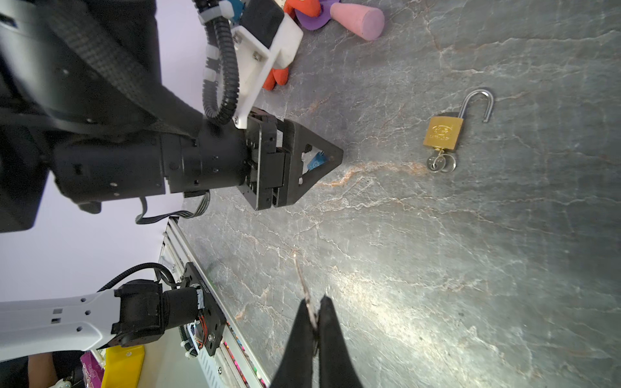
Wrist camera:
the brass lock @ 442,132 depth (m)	0.180
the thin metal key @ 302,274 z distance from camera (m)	0.274
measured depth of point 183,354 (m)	0.467
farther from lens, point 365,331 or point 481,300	point 365,331
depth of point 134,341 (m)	0.329
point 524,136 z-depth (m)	0.154
